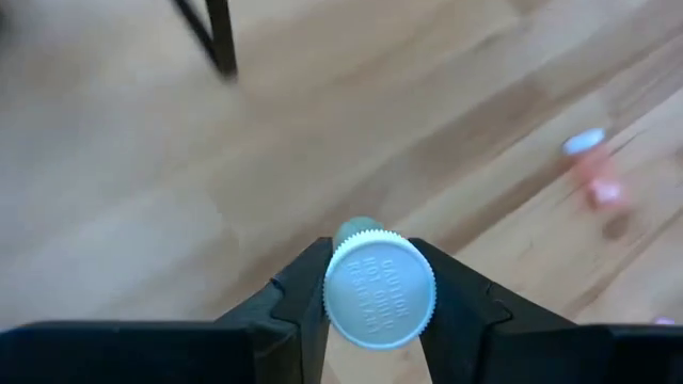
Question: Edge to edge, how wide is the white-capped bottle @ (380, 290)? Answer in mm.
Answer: 26 mm.

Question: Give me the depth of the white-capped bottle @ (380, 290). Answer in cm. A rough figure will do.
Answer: 8 cm.

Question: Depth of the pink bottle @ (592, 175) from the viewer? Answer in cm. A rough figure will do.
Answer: 29 cm.

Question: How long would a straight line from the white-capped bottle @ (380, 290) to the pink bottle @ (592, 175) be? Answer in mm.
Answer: 298 mm.

